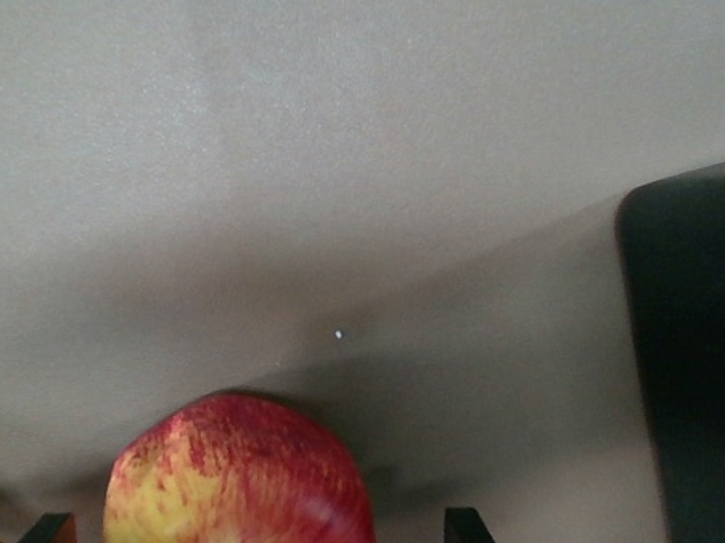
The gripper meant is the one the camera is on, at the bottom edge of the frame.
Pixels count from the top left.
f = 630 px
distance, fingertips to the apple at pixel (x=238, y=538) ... 0.034 metres.
